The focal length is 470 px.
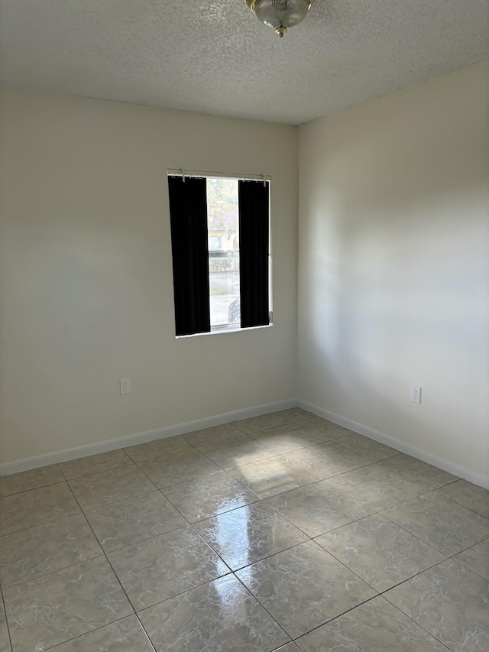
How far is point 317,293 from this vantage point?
4055 mm

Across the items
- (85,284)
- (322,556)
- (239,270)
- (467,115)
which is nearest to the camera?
(322,556)

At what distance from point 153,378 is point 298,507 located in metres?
1.52

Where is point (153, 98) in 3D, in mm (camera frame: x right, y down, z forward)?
(-619, -1538, 3191)

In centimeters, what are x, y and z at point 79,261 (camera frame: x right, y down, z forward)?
(-113, -45, 324)

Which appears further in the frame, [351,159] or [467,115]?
[351,159]

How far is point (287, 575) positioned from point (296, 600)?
0.16 metres

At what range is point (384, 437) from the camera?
3521 mm

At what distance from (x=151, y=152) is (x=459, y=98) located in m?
2.05

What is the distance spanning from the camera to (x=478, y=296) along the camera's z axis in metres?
2.79

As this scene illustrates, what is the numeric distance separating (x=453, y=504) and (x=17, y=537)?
7.82ft

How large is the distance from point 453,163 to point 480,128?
232mm

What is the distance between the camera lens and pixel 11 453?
3.16 meters

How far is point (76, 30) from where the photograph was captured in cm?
217

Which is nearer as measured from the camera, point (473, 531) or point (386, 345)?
point (473, 531)

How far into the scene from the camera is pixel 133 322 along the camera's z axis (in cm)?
350

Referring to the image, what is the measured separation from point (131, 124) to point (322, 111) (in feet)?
4.73

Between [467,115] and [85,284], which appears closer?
[467,115]

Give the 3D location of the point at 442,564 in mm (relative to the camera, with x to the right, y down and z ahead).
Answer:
(919, 1109, 2191)

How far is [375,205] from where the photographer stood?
11.2 feet

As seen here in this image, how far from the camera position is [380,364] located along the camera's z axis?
3.51m

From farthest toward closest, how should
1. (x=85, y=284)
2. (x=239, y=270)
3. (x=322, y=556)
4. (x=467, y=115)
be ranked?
(x=239, y=270), (x=85, y=284), (x=467, y=115), (x=322, y=556)

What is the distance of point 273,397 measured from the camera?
428cm
